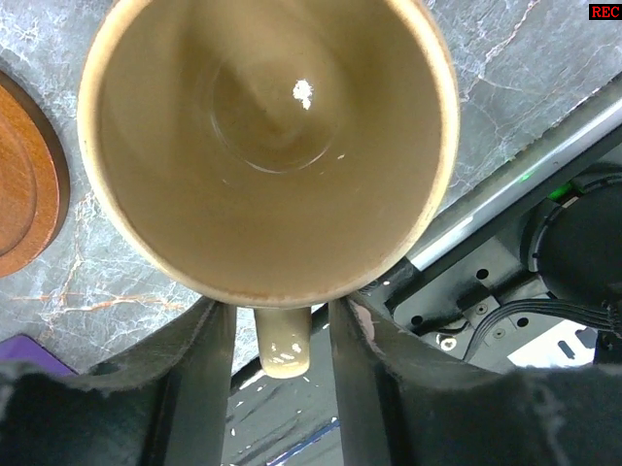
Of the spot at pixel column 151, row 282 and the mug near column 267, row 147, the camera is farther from the spot at pixel column 151, row 282.
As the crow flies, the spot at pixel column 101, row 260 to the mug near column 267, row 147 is 10.9 cm.
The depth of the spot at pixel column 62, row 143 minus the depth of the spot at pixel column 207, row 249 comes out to 6.8 cm.
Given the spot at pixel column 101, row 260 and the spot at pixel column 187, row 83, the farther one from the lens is the spot at pixel column 101, row 260.
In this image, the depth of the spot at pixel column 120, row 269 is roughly 21.1 cm.
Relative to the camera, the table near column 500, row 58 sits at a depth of 18.2 cm.
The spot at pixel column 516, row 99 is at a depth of 19.0 cm.
